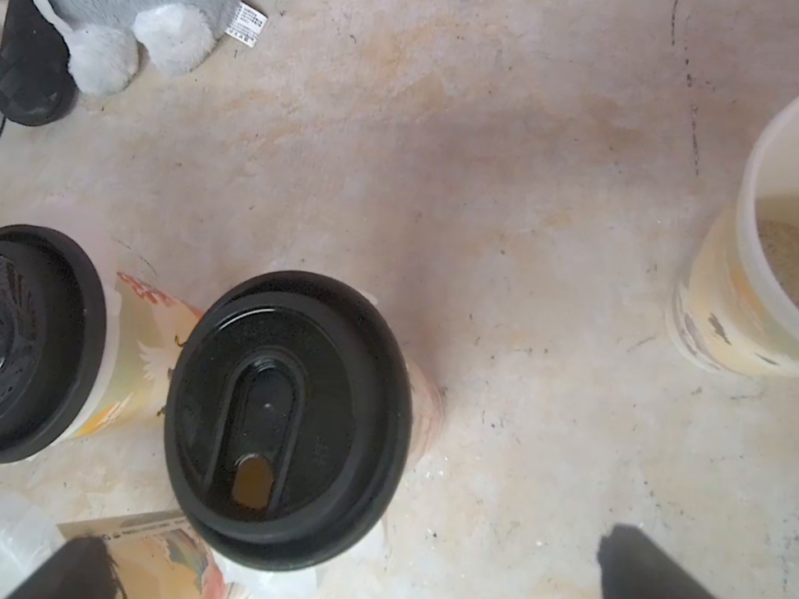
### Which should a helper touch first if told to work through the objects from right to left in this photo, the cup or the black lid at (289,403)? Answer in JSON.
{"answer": "the black lid"}

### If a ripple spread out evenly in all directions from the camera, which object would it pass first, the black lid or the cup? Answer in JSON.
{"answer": "the black lid"}

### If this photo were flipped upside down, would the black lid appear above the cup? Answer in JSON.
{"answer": "no"}

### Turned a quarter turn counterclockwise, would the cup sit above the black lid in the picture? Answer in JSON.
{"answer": "no"}

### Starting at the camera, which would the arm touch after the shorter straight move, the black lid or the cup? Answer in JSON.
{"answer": "the black lid"}

